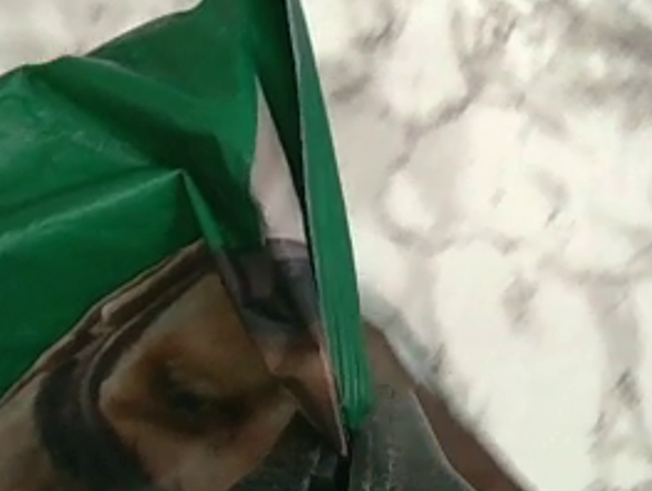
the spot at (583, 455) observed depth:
32.3 cm
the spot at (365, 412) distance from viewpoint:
12.6 cm
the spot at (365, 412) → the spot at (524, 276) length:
20.1 cm
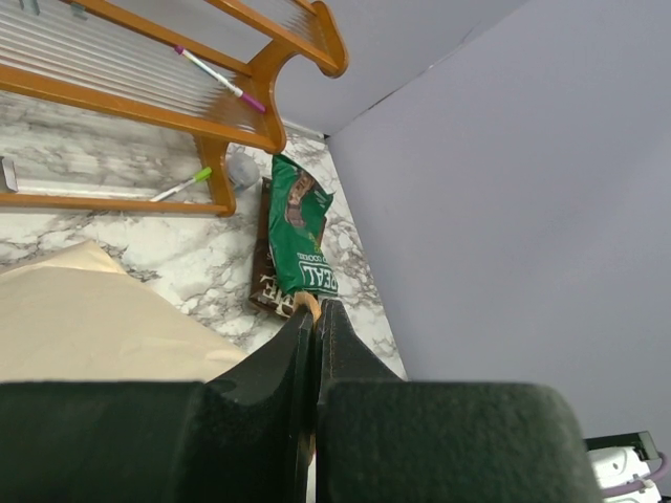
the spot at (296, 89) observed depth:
86.7 cm
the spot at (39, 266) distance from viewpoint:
31.4 cm
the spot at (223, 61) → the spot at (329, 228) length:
43.7 cm
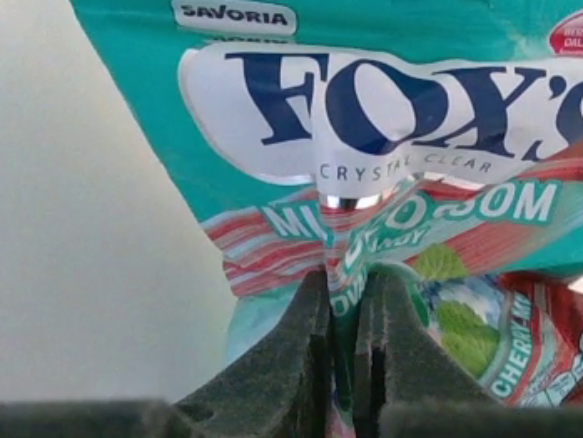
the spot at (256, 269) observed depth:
15.2 cm
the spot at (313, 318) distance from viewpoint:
11.3 cm
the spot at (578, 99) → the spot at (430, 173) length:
3.2 cm
